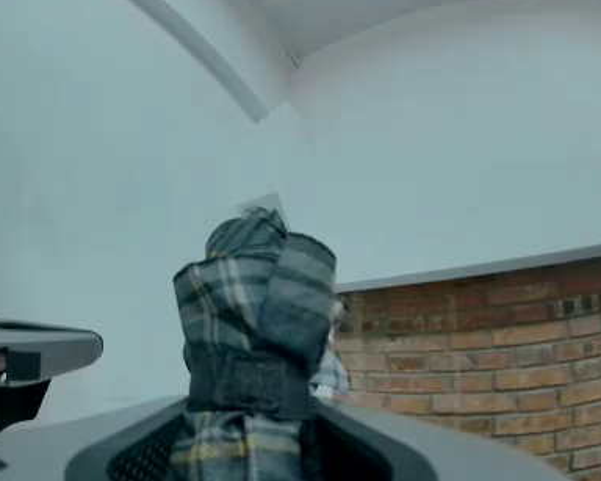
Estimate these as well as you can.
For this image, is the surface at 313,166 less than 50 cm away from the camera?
No.
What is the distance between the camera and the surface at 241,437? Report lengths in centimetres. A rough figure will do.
7
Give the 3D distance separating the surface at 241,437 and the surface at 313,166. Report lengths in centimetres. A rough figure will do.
98
